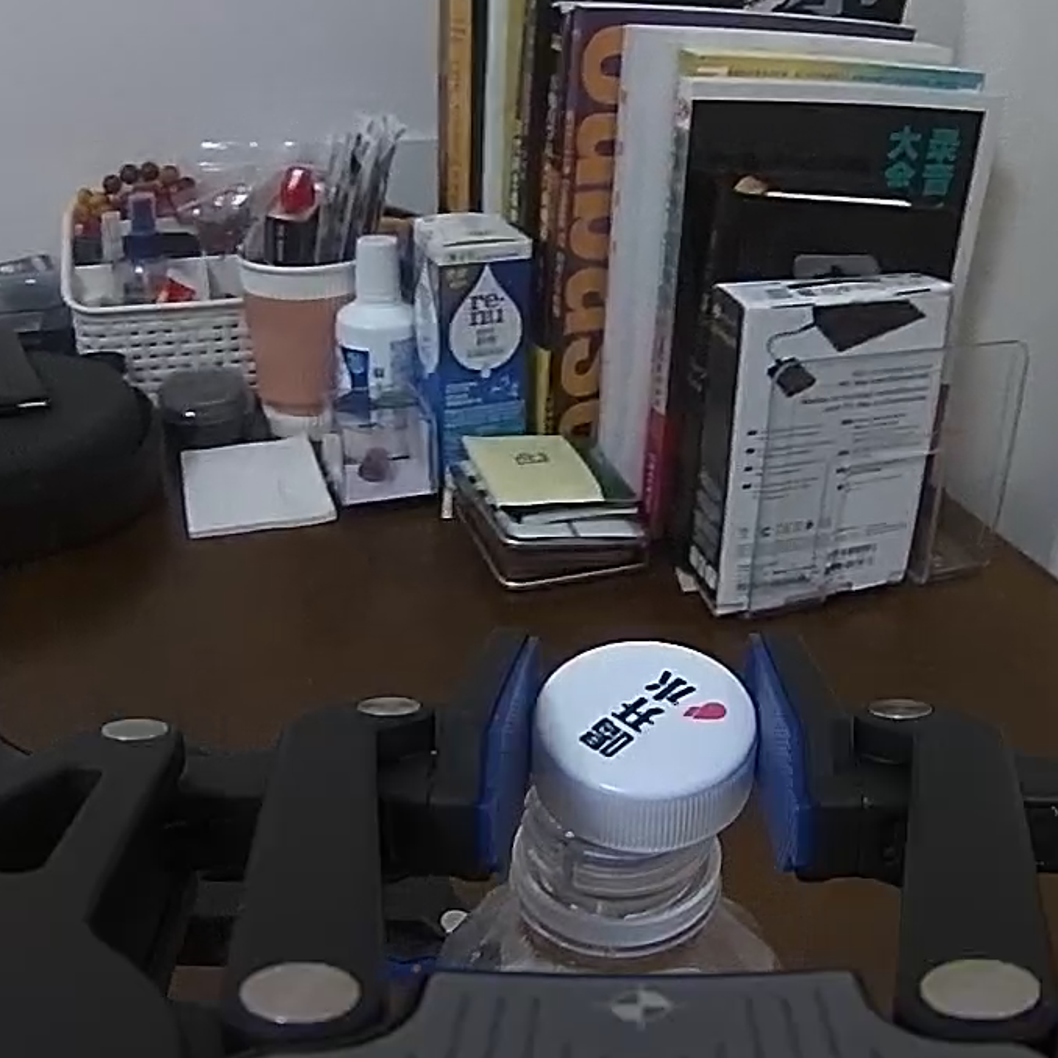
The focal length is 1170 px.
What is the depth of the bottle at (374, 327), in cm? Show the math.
Actual size ≈ 9.4 cm
Opposite edges: (369, 234), (379, 406)
Size in the image = √((379 − 369)² + (406 − 234)²) = 172 px
Distance = focal length × actual size ÷ size in the image = 1170 × 9.4 ÷ 172 = 63.9 cm
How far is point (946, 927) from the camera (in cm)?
6.5
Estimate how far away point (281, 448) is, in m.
0.650
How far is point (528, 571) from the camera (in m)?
0.541
